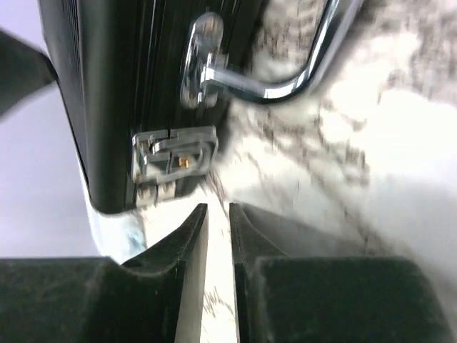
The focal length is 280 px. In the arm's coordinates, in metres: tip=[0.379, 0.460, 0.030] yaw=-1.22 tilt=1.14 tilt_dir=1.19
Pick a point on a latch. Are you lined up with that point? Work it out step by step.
Latch: pixel (208, 78)
Spot straight below the gripper: (235, 206)
Gap right in the image ~ 0.033 m (measured in the arm's xy plane; from this camera angle, the point appears left of the landing spot)
Gap up in the image ~ 0.062 m
Image right, in the arm's axes = (cos(yaw), sin(yaw)) = (cos(-1.22), sin(-1.22)) = (0.344, -0.939)
Image up, in the arm's axes = (-sin(yaw), cos(yaw)) = (0.939, 0.344)
Move = gap right * image right + gap up * image up = 0.033 * (0.344, -0.939) + 0.062 * (0.939, 0.344) = (0.070, -0.010) m
Target = tip + move = (0.379, 0.460) + (0.070, -0.010) = (0.449, 0.450) m
Distance to move = sqrt(0.070**2 + (-0.010)**2) = 0.071 m
Lined up (within 0.02 m)? 0.071 >= 0.02, so no
